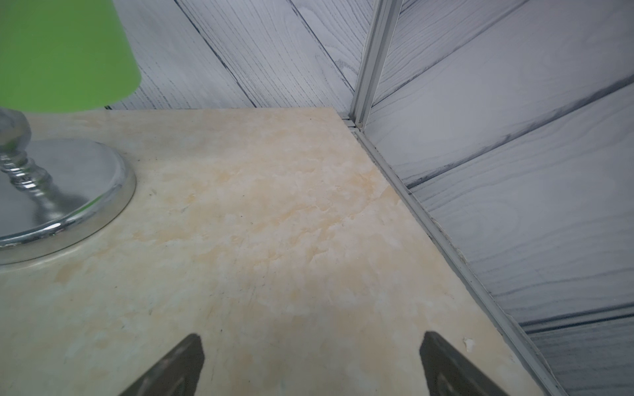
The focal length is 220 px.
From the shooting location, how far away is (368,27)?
0.392 m

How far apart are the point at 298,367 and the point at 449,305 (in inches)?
5.85

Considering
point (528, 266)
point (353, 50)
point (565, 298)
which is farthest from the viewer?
point (353, 50)

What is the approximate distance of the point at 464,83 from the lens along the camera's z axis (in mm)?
293

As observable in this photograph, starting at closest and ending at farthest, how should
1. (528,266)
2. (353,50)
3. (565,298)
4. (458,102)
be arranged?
(565,298)
(528,266)
(458,102)
(353,50)

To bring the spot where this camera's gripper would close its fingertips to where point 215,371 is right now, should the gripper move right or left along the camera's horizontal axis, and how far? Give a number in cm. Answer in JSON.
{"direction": "left", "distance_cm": 6.9}

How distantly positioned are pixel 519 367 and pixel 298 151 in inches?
12.41

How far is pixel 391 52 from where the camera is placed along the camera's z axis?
383mm

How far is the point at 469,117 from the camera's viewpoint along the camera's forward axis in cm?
29.6

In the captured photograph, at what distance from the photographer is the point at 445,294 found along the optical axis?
215 mm

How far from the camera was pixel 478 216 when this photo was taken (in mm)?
291

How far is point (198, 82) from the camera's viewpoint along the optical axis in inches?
14.43

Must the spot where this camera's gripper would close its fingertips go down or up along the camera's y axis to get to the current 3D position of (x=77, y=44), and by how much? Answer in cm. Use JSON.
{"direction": "up", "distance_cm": 13.0}

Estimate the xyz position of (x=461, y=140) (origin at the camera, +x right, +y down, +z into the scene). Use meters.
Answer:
(0.206, -0.087, 0.309)

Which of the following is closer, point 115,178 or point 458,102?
point 115,178

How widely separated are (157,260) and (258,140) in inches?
7.92

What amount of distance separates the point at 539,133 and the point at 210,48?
0.445 metres

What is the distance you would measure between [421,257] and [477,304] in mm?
61

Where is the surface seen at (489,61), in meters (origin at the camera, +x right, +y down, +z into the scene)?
(0.212, -0.164, 0.266)

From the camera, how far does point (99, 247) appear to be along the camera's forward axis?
19.8 cm

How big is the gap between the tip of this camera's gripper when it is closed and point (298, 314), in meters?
0.097

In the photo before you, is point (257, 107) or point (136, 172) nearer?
point (136, 172)

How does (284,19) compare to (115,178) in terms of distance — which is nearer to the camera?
(115,178)

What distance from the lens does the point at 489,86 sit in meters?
0.270

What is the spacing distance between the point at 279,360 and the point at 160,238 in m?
0.151

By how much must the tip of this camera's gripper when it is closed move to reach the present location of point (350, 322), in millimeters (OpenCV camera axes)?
(31, 40, 92)

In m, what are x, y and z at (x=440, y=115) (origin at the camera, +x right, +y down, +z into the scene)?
(0.188, -0.126, 0.328)
